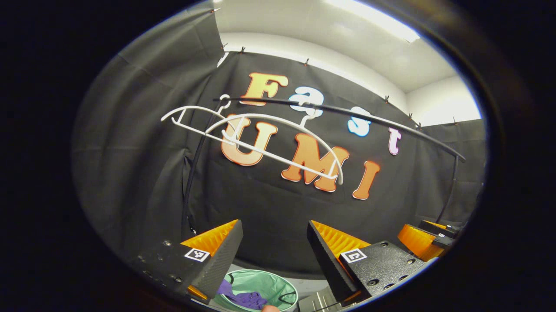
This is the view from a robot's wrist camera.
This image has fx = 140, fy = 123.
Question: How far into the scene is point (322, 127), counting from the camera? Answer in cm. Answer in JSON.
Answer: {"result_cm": 71.4}

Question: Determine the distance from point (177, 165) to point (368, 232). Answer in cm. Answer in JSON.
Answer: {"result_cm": 134.7}

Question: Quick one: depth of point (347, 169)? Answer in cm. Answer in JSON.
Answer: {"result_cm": 71.3}

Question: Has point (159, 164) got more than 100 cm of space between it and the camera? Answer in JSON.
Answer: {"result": false}

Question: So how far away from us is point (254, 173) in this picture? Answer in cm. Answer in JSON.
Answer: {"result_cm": 73.5}

